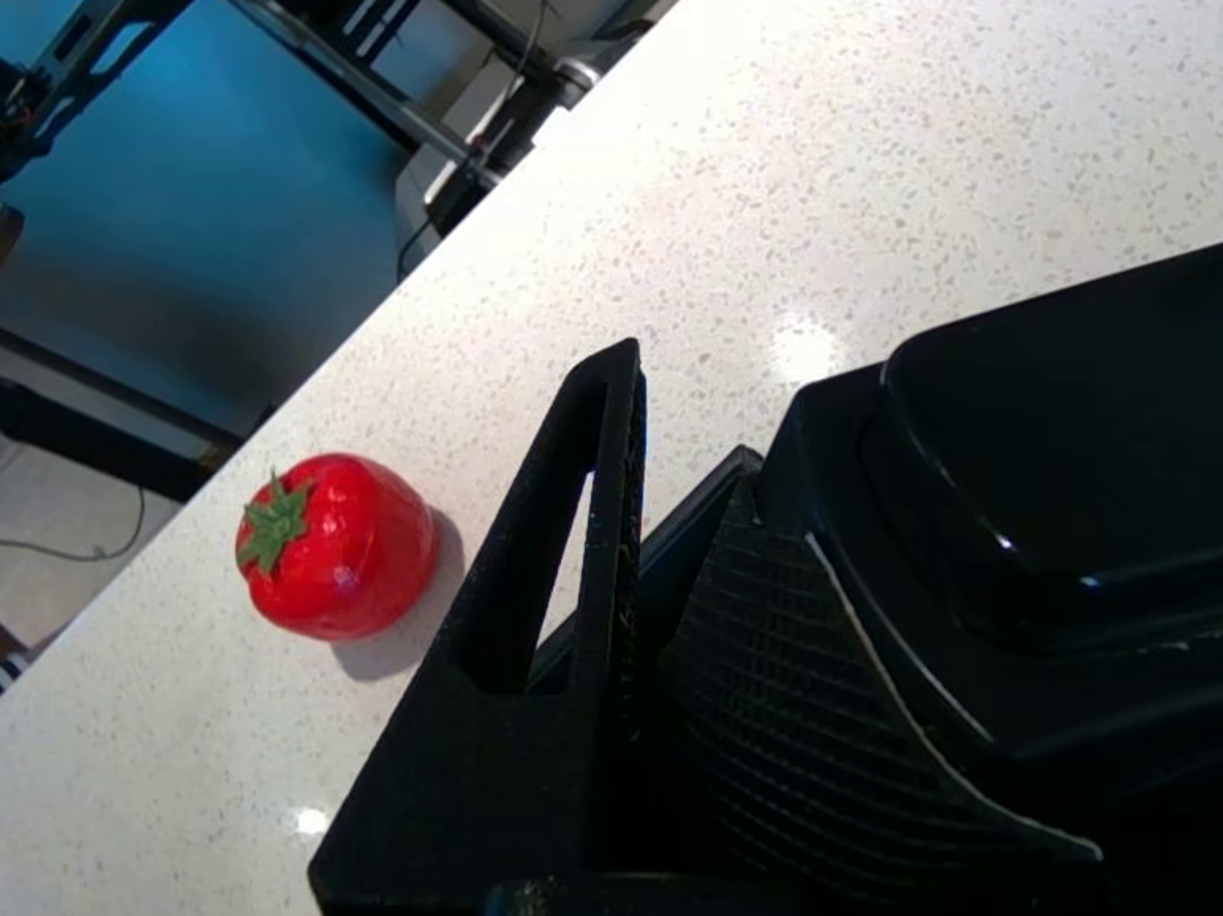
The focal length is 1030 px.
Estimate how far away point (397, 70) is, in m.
1.454
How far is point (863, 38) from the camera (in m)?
0.456
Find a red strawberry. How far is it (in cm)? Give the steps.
Position in the image: (334, 547)
Edge pixels: (241, 516), (430, 579)
Span in pixels = sqrt((430 - 241)**2 + (579 - 516)**2) = 199 px
Physical span ~ 8.1 cm
Depth = focal length * physical span / span in pixels = 1030 * 8.1 / 199 = 41.9 cm
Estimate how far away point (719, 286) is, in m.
0.440
